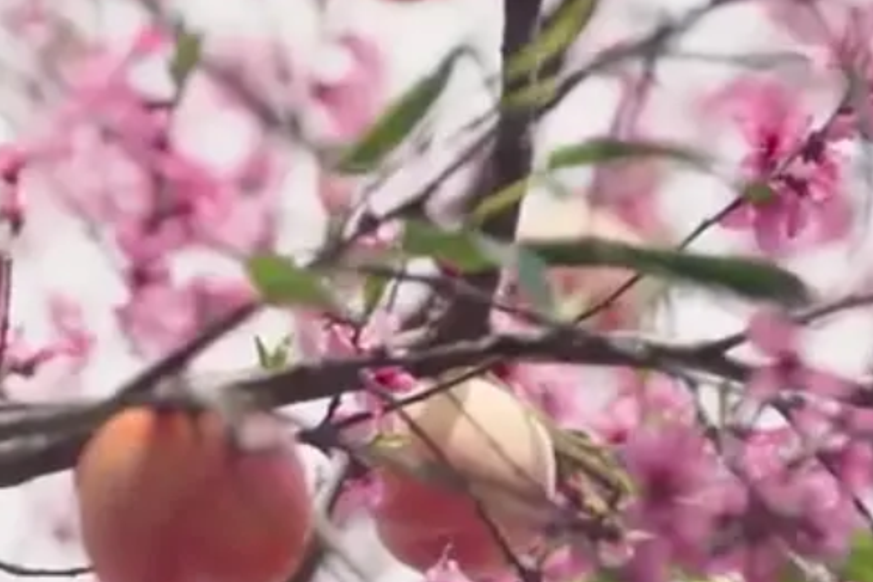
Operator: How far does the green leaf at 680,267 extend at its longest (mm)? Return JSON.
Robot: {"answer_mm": 81}
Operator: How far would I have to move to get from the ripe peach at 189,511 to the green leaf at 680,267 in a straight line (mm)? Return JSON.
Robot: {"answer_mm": 163}
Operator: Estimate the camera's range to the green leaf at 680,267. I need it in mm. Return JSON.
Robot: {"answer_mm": 928}
